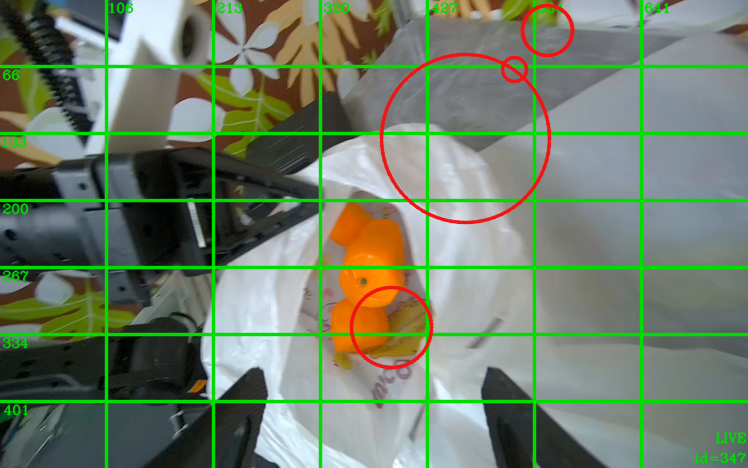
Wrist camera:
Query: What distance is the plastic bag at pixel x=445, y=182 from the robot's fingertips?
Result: 12.7cm.
